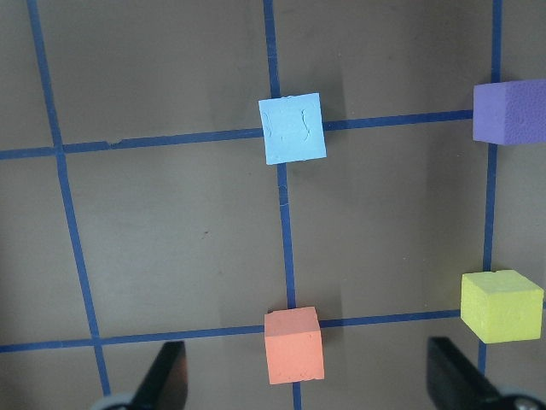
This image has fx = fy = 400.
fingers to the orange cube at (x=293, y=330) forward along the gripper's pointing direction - 10.4in
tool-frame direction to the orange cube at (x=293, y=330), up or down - down
